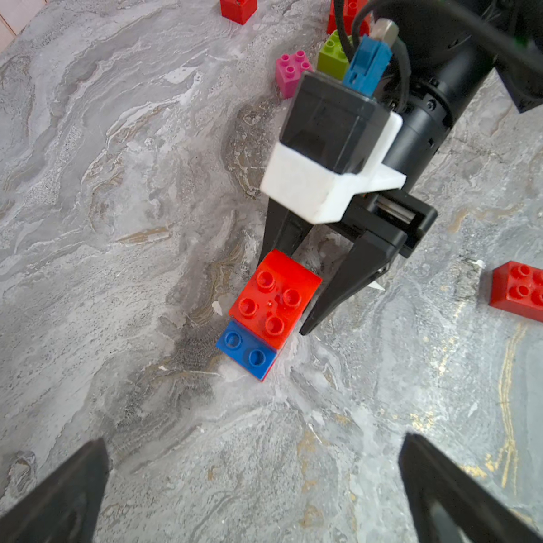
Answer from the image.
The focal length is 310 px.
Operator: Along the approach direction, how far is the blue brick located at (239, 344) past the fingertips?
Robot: about 7.9 centimeters
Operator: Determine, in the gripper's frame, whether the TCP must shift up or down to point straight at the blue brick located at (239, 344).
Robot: down
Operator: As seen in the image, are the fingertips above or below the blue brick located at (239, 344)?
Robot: below
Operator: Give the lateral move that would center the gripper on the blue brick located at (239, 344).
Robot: 0.9 centimeters left
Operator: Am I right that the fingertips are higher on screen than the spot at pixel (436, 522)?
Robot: yes
